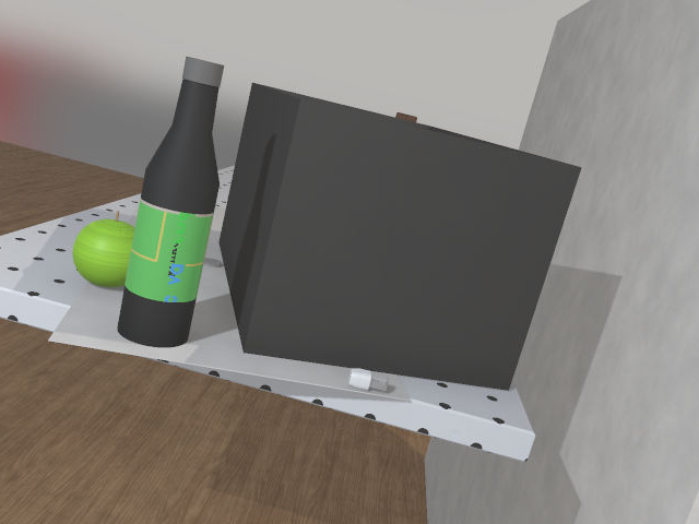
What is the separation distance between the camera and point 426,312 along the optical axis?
0.628m

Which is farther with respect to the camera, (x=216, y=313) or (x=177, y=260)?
(x=216, y=313)

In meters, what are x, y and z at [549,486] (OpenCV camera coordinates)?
(0.267, 0.299, 0.934)

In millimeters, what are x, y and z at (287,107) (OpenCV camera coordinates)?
(-54, -134, 600)

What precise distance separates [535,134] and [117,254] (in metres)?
1.265

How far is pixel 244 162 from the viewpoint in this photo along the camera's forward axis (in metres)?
0.834

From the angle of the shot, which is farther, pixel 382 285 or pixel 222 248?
pixel 222 248

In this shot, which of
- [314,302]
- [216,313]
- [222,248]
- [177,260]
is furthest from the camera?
[222,248]

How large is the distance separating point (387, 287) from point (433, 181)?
0.100 m

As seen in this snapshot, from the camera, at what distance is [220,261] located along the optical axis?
2.782ft

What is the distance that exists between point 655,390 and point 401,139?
37.1cm

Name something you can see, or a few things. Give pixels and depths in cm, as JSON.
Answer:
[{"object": "bottle", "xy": [174, 218], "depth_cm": 53.6}, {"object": "plug", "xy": [366, 380], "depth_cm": 58.0}]

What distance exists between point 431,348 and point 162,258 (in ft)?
0.844

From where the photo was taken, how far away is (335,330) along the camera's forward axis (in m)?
0.612

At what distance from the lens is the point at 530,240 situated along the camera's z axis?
0.632 m

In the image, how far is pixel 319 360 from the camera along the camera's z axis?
2.022ft

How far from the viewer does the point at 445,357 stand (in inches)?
25.41

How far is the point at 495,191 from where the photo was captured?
2.002 feet
